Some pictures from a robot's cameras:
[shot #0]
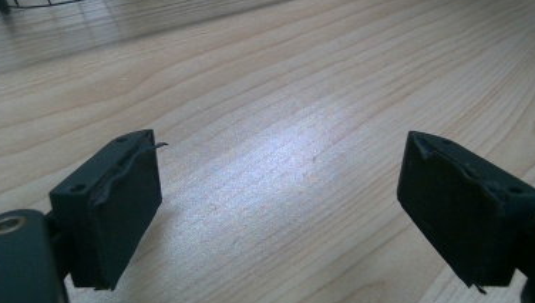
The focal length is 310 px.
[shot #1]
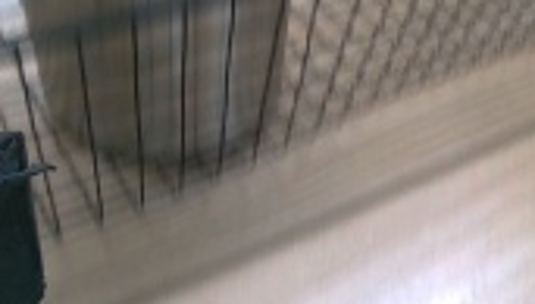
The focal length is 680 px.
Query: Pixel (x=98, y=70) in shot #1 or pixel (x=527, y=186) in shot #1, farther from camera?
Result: pixel (x=527, y=186) in shot #1
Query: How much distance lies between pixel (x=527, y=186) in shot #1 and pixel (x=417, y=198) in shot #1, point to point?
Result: 4 cm
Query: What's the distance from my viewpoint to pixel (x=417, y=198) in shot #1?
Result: 23 cm
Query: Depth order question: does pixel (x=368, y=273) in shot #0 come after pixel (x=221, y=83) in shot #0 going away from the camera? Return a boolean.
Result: false
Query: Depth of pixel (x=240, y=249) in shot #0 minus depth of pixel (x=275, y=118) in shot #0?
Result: -3 cm
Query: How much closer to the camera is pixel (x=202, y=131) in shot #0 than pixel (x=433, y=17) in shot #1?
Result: 17 cm
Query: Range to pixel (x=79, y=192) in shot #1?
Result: 22 cm
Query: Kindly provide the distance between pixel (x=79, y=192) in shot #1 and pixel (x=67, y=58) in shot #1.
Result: 4 cm
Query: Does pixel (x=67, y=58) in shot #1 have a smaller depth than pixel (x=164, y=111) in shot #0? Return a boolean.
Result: false
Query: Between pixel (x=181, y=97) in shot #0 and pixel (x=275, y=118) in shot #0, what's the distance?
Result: 4 cm
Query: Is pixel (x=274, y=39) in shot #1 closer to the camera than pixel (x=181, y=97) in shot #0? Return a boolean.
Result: false
